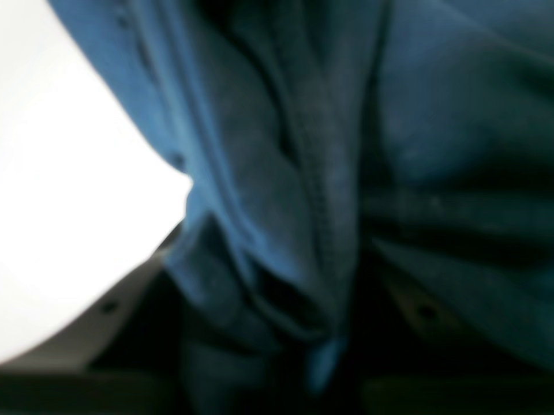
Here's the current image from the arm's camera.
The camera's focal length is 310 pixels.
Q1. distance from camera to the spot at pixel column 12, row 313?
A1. It's about 14.4 centimeters away.

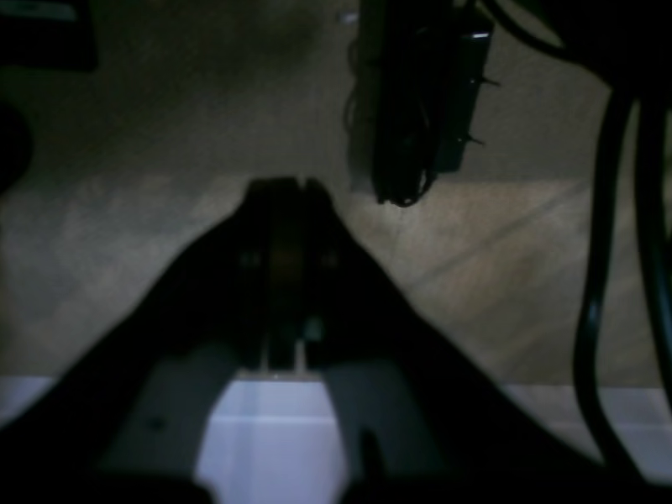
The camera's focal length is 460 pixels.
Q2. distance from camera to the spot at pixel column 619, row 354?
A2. It's about 112.0 centimeters away.

